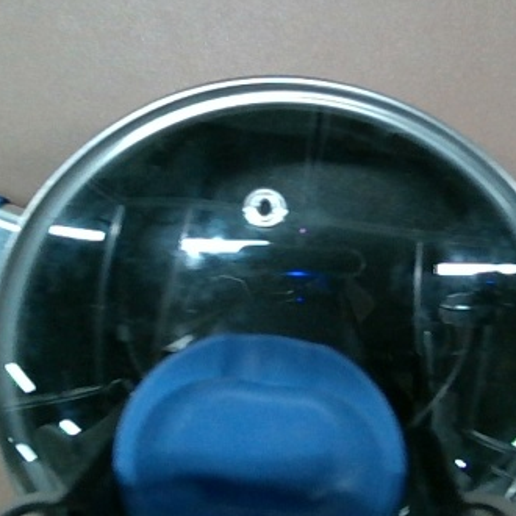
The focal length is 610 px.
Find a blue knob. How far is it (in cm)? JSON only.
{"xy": [261, 466], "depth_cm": 12.0}
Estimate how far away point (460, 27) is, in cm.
23.8
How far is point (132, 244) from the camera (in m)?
0.175
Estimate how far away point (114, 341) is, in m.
0.180
